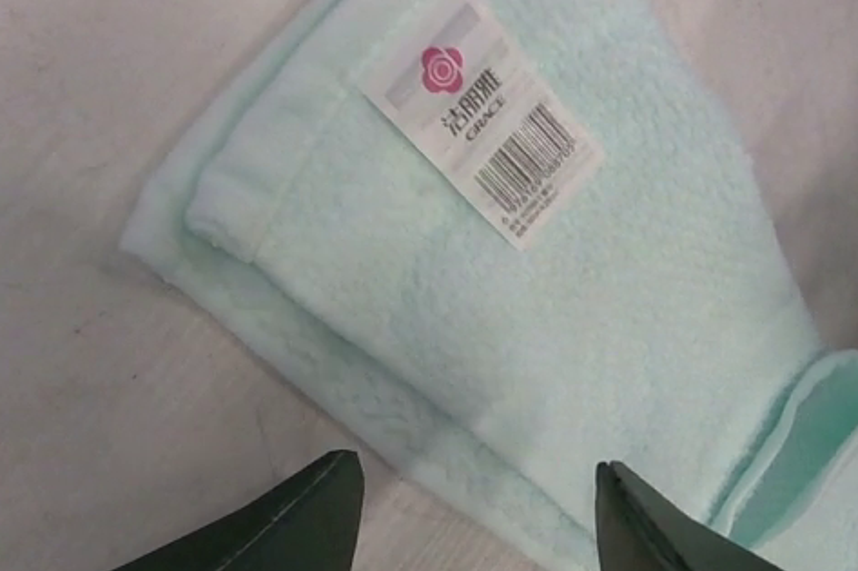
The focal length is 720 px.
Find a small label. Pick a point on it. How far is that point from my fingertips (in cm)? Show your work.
Where the fingertips would meet: pixel (474, 474), depth ≈ 14.9 cm
Small label: pixel (456, 84), depth ≈ 16.5 cm
Forward = object depth − fingertip depth = 16.5 − 14.9 = 1.6 cm
Right of the fingertips ≈ -0.5 cm
Down from the fingertips ≈ -8.9 cm
Straight-line distance = √(forward² + right² + down²) = √(1.6² + (-0.5)² + (-8.9)²) = 9.1 cm
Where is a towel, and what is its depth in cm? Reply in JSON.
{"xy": [641, 338], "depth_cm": 21.5}
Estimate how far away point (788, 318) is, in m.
0.26
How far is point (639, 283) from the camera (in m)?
0.21
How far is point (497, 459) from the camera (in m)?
0.19
